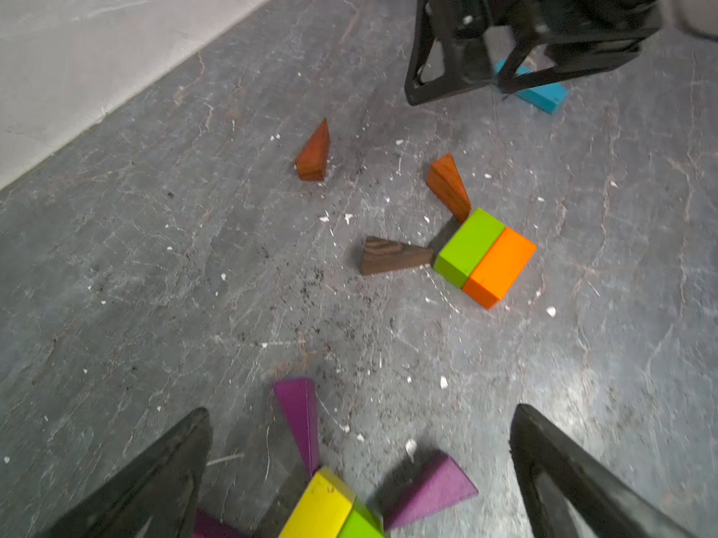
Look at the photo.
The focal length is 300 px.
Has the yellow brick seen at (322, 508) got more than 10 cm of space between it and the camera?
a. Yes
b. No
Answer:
a
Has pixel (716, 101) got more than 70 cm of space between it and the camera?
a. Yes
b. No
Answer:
b
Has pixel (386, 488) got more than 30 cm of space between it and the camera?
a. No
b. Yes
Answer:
a
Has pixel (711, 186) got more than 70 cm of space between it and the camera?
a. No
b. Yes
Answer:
a
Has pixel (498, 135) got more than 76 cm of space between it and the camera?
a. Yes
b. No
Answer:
b
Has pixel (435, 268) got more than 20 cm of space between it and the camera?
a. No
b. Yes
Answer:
b
